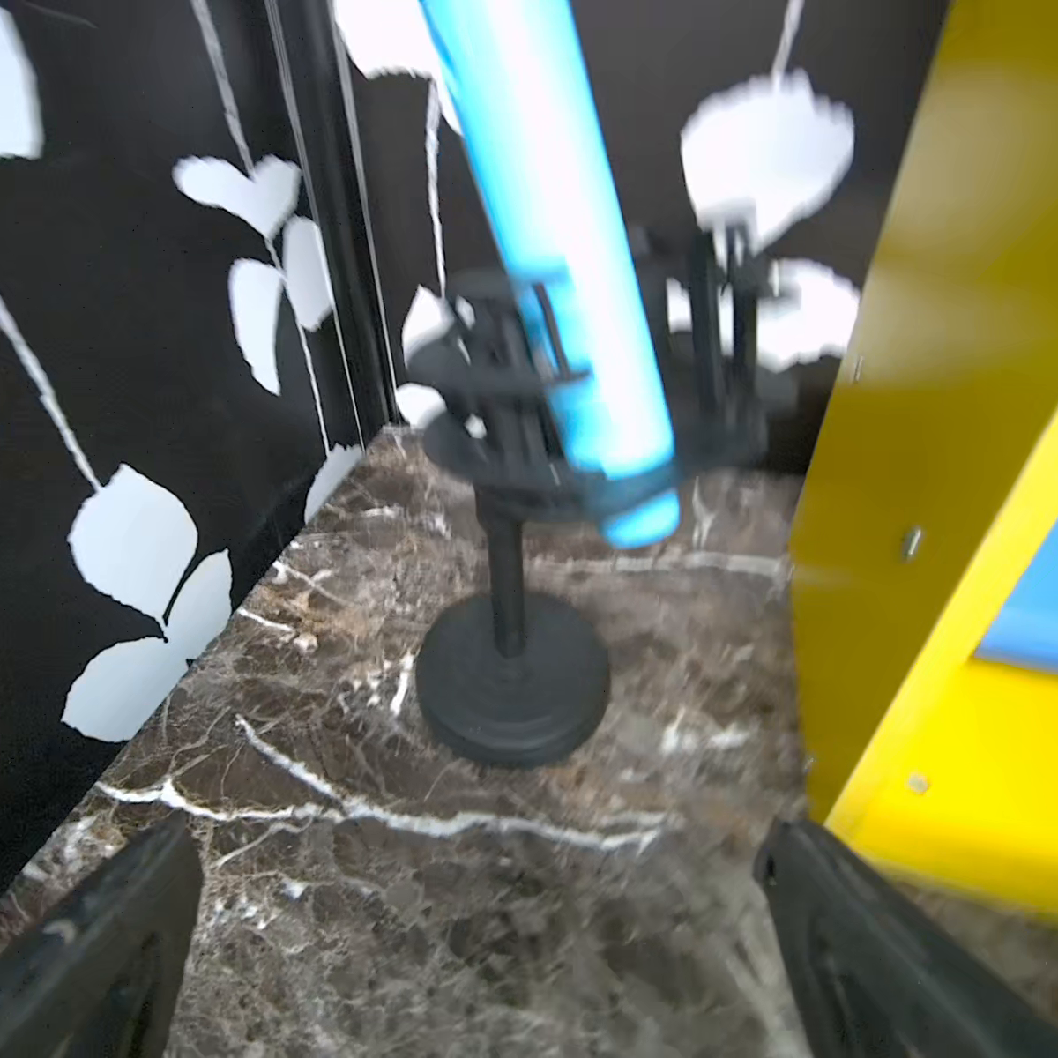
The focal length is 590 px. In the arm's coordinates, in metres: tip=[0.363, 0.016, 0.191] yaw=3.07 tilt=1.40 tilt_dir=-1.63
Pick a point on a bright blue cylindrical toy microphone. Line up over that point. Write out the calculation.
Bright blue cylindrical toy microphone: pixel (565, 275)
Spot straight below the gripper: below the image
Offset right in the image ≈ 0.026 m
Offset up in the image ≈ 0.113 m
Image right, in the arm's axes = (cos(yaw), sin(yaw)) = (cos(3.07), sin(3.07)) = (-0.997, 0.072)
Image up, in the arm's axes = (-sin(yaw), cos(yaw)) = (-0.072, -0.997)
Move = offset right × image right + offset up × image up = 0.026 × (-0.997, 0.072) + 0.113 × (-0.072, -0.997) = (-0.034, -0.111) m
Goal = tip + move = (0.363, 0.016) + (-0.034, -0.111) = (0.329, -0.095) m
Length of the move = √((-0.034)² + (-0.111)²) = 0.116 m
Lined up before the move (within 0.02 m)? 0.116 ≥ 0.02, so no
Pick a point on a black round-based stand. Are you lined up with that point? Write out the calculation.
Black round-based stand: pixel (513, 686)
Spot straight below the gripper: below the image
Offset right in the image ≈ 0.009 m
Offset up in the image ≈ 0.152 m
Image right, in the arm's axes = (cos(yaw), sin(yaw)) = (cos(3.07), sin(3.07)) = (-0.997, 0.072)
Image up, in the arm's axes = (-sin(yaw), cos(yaw)) = (-0.072, -0.997)
Move = offset right × image right + offset up × image up = 0.009 × (-0.997, 0.072) + 0.152 × (-0.072, -0.997) = (-0.020, -0.151) m
Goal = tip + move = (0.363, 0.016) + (-0.020, -0.151) = (0.343, -0.135) m
Length of the move = √((-0.020)² + (-0.151)²) = 0.152 m
Lined up (within 0.02 m)? 0.152 ≥ 0.02, so no
